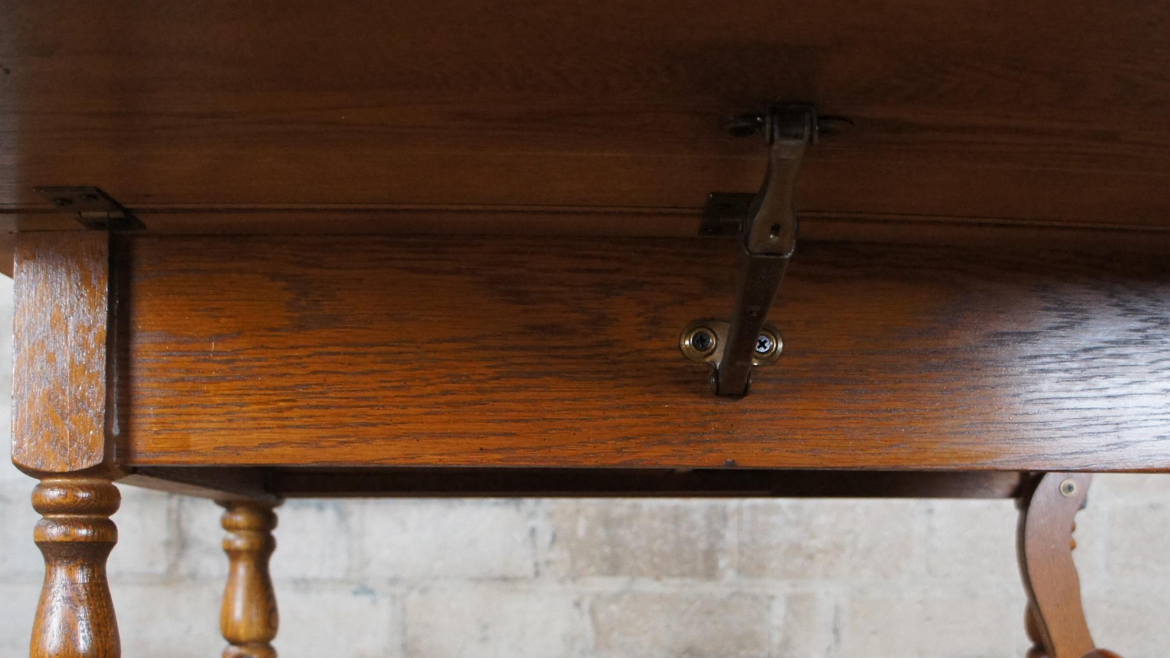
Relative to the camera, the hinge plate at (91,207) sits at a depth of 29 inches.
